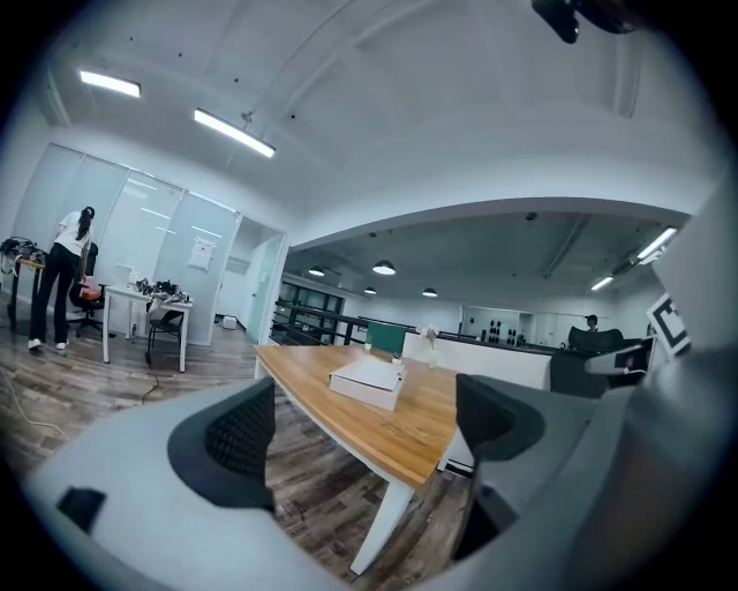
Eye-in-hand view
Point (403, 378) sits 0.7 meters from the camera.
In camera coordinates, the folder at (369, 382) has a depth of 0.5 meters.
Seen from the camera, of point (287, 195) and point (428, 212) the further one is point (287, 195).
